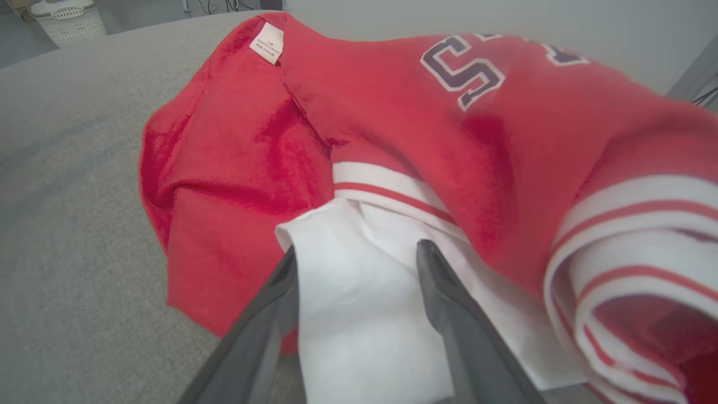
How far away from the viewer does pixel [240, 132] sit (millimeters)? 150mm
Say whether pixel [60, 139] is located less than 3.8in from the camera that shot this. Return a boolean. False
